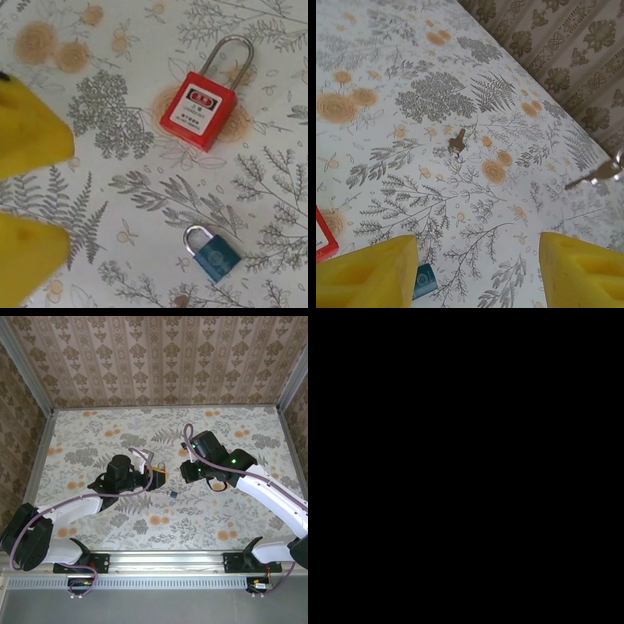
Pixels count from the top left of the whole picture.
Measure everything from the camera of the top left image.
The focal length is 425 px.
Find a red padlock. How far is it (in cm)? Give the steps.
Location: (197, 113)
Edge pixels: (189, 74), (237, 102)
Apparent span = sqrt((237 - 189)^2 + (102 - 74)^2) = 56 px
Physical span: about 4.0 cm
Distance from the camera = focal length * physical span / apparent span = 425 * 4.0 / 56 = 30.4 cm
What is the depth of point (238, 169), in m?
0.306
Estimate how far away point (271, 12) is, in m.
0.315
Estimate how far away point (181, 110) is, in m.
0.302
